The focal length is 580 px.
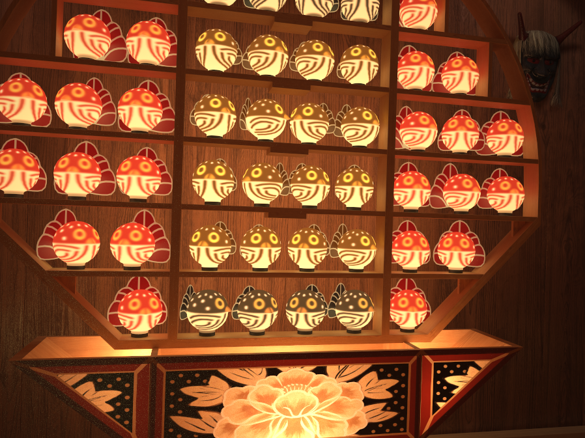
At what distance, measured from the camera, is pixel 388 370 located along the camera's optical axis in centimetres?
190

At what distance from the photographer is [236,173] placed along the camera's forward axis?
2555 millimetres

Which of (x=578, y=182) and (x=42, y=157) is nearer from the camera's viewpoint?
(x=42, y=157)

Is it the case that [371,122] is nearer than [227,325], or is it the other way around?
[371,122]

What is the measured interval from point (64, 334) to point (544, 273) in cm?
226

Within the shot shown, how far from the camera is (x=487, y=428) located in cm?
278

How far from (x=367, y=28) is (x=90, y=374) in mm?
1445

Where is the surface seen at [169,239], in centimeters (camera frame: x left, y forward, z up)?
(52, 250, -9)

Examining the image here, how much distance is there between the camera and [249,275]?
76.3 inches

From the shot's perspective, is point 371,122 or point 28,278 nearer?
point 371,122

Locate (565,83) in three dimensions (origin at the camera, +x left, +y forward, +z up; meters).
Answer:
(-1.39, 2.86, 0.69)

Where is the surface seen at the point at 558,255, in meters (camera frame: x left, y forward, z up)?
(-1.36, 2.85, -0.19)

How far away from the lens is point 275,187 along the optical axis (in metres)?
1.95

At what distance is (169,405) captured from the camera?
5.80 ft

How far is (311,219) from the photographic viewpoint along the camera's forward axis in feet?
8.59

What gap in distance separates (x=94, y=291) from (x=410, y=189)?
137cm

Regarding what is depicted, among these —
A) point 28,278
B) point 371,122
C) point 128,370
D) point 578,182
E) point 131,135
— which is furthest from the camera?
point 578,182

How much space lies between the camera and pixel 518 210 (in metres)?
2.81

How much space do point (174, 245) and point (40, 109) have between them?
587mm

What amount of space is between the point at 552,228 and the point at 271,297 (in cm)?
165

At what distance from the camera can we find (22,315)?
7.87 feet

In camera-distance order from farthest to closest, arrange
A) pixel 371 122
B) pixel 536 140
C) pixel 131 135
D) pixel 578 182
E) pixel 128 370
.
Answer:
pixel 578 182 > pixel 536 140 > pixel 371 122 > pixel 131 135 > pixel 128 370

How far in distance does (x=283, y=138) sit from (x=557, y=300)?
5.30 feet
